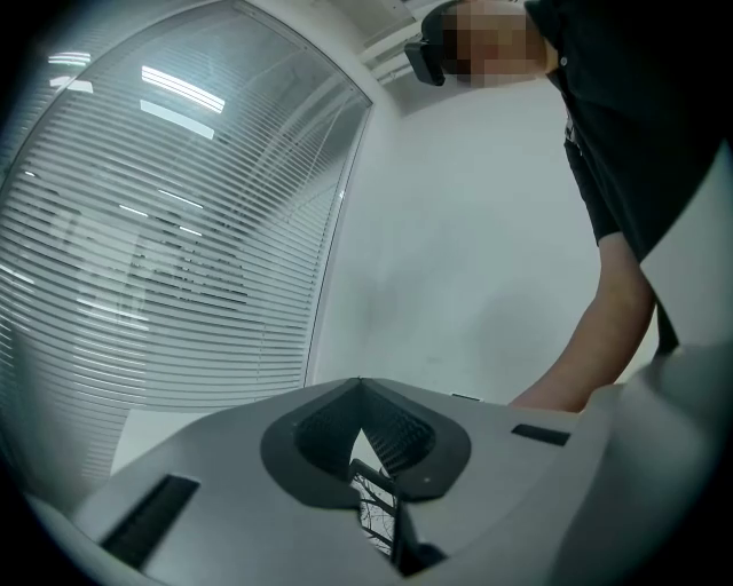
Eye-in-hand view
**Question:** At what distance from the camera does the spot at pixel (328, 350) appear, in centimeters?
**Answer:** The spot at pixel (328, 350) sits about 60.9 cm away.

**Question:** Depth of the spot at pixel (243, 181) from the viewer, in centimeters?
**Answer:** Around 38.6 cm.

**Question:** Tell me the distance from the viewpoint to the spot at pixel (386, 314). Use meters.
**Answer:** Roughly 0.699 m from the viewpoint.

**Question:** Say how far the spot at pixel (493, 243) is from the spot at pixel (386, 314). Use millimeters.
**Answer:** Around 487 mm, point to point.

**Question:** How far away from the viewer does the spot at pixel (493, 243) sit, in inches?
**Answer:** 20.6 in, roughly.

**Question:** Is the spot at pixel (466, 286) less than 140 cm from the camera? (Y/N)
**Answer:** Y.

